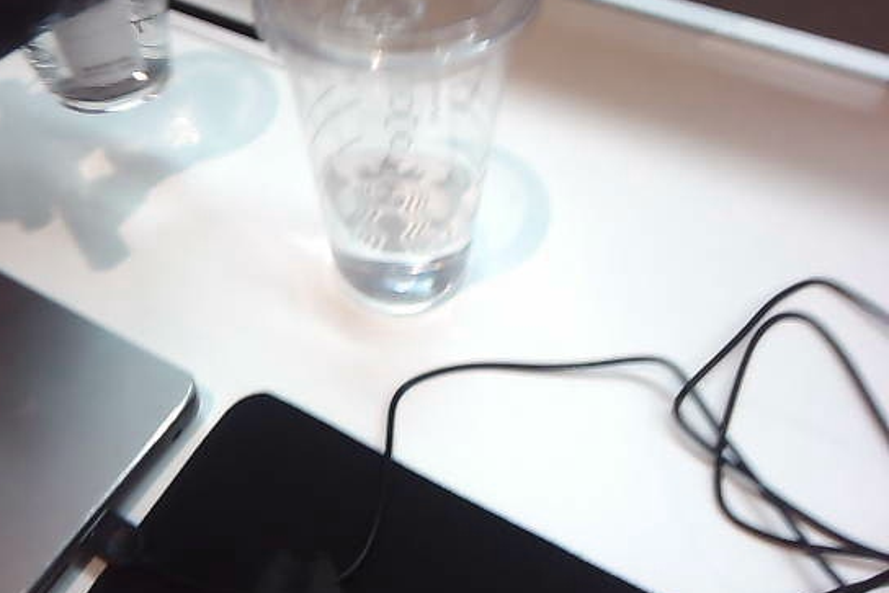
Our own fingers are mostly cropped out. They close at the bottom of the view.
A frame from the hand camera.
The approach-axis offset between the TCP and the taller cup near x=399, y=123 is 17.8cm.
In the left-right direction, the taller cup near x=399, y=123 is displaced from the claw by 1.3cm to the right.
